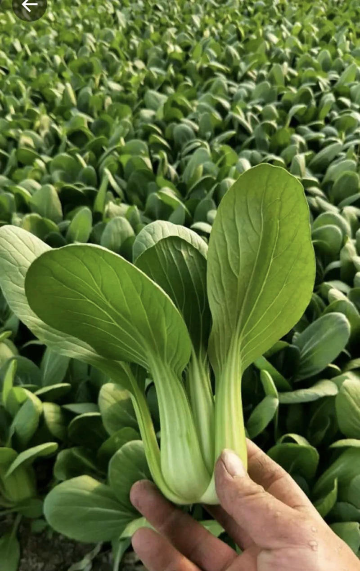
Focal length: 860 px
For the log: distance between the broad green leaf near x=258, y=263 and the pale green stem near x=228, y=418 (meters)? No need to be exact. Answer: 0.09 metres
For the log: distance between the surface at x=234, y=245 and the surface at x=6, y=427 (meters)? No need to be exact. Answer: 0.25 metres
For the log: distance between the surface at x=240, y=313 and the leafy green vegetable near x=164, y=329 (meters)? No need to be exact. Answer: 0.05 metres
Under 0.29 metres from the camera, the broad green leaf near x=258, y=263? Answer: No
Camera-wise, the pale green stem near x=228, y=418 or the surface at x=6, y=427, which is closer? Answer: The pale green stem near x=228, y=418
I'd like the distance from the camera to the surface at x=234, y=245. In meters, please. No need to be exact. Answer: 0.48 metres
